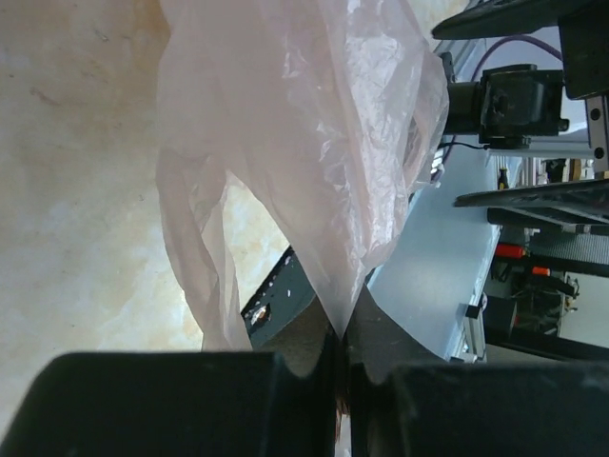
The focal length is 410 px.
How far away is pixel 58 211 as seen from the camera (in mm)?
187

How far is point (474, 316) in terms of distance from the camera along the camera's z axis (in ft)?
2.672

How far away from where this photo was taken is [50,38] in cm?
17.7

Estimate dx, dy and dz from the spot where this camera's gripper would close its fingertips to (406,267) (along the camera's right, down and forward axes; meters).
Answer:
(0.118, 0.030, 0.372)

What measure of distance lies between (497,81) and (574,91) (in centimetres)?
23.7

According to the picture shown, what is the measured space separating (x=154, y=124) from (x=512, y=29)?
18.5 cm

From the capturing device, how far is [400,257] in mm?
501

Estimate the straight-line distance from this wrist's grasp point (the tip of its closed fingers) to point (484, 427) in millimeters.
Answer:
112

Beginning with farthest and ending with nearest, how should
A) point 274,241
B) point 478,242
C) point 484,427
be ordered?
point 478,242 → point 274,241 → point 484,427

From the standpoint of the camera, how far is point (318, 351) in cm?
8.0

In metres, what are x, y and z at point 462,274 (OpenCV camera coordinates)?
(0.308, 0.090, 0.772)

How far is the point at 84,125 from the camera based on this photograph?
191 millimetres

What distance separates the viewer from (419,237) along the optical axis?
54.5cm

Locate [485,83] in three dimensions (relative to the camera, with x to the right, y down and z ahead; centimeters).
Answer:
(19.9, -15.9, 43.2)

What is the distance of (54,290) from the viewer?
0.190m

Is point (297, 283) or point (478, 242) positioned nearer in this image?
point (297, 283)

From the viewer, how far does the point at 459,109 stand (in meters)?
0.456

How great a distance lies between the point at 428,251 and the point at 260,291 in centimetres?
35.8

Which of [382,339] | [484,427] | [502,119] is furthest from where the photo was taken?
[502,119]

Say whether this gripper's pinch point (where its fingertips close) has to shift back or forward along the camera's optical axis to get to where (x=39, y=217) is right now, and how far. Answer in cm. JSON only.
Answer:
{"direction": "forward", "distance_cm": 3.3}

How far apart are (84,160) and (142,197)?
3.3 centimetres

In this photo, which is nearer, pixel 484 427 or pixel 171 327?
pixel 484 427

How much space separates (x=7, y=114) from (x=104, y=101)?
0.039m

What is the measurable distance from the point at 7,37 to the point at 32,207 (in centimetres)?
6.5

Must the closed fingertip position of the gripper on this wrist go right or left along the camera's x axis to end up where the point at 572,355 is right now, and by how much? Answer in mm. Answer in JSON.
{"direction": "right", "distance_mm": 2670}

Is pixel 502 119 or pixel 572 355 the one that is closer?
pixel 502 119

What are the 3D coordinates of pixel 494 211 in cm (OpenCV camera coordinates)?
(42.2, -3.7, 87.5)
